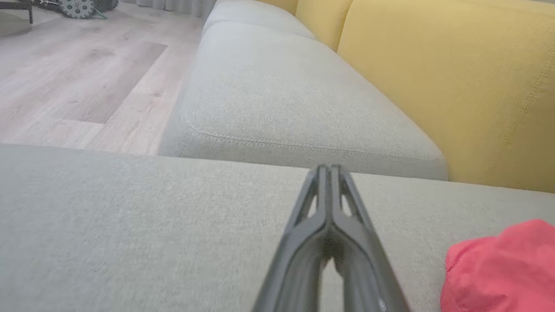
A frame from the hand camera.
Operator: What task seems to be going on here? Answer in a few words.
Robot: Possibly picking up items from furniture
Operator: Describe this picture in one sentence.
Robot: A gripper with its jaws together points over a grey sofa with yellow back cushions, with a crumpled red cloth-like item at the lower right and a pale wood-look floor at the left.
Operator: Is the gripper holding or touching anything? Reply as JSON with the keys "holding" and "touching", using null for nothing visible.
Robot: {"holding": null, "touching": null}
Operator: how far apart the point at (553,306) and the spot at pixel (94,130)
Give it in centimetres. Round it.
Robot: ~122 centimetres
